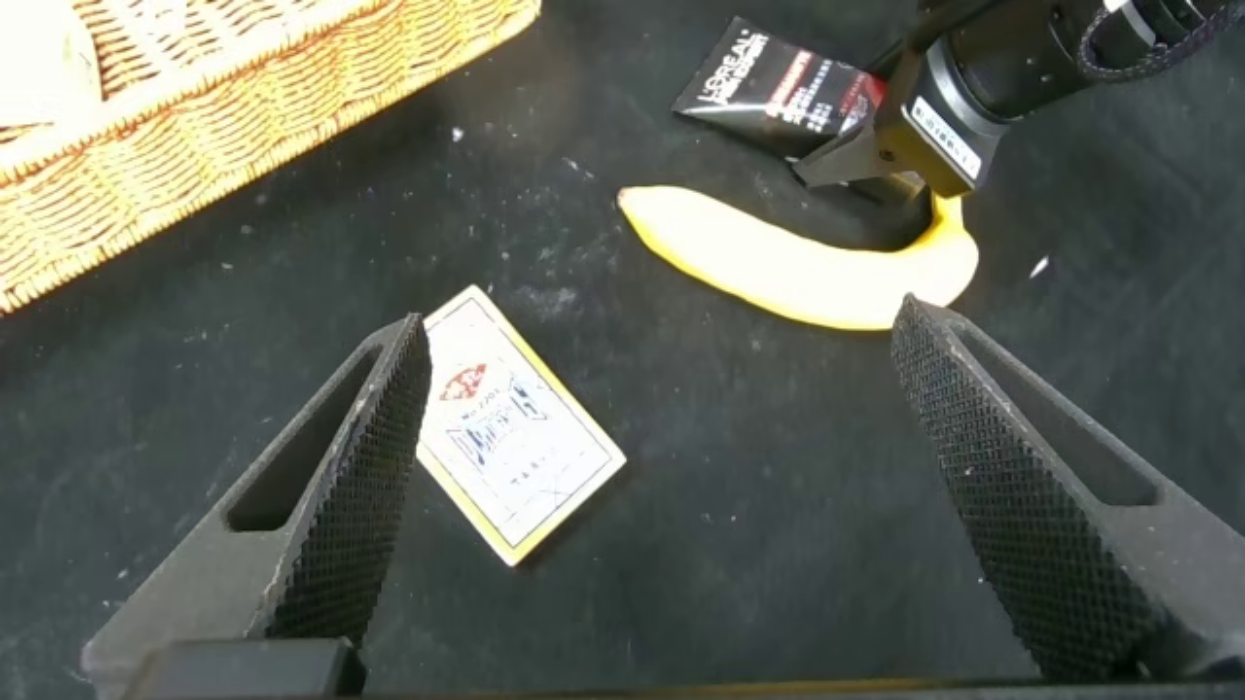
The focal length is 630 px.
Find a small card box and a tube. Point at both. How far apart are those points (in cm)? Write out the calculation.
Small card box: pixel (516, 448), depth ≈ 24.4 cm
Tube: pixel (769, 88), depth ≈ 31.5 cm
Gap across the image ≈ 20.6 cm
Depth gap = 31.5 - 24.4 = 7.1 cm
Total distance = √(gap across the image² + depth gap²) = √(20.6² + 7.1²) = 21.8 cm
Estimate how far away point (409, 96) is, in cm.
29.5
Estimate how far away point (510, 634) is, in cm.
23.9
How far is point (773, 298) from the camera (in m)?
0.281
